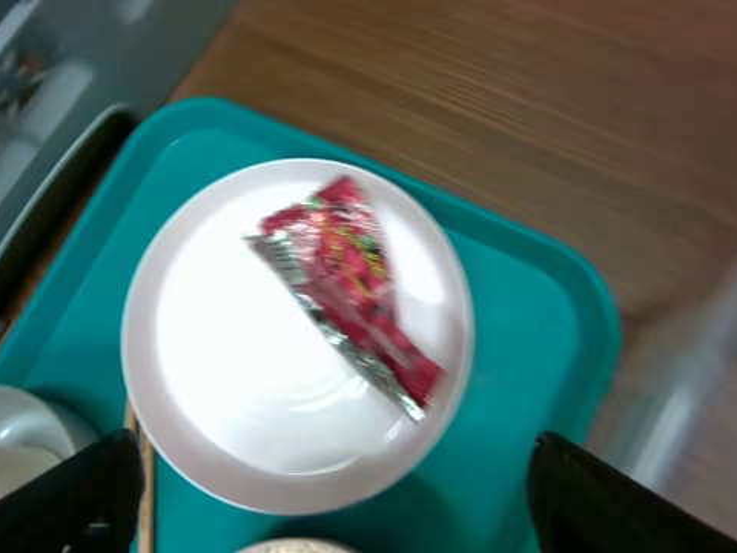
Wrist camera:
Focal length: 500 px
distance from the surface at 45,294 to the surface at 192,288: 0.09 meters
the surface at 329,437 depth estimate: 0.26 meters
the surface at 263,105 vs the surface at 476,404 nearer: The surface at 476,404
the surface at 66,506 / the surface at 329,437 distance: 0.20 meters
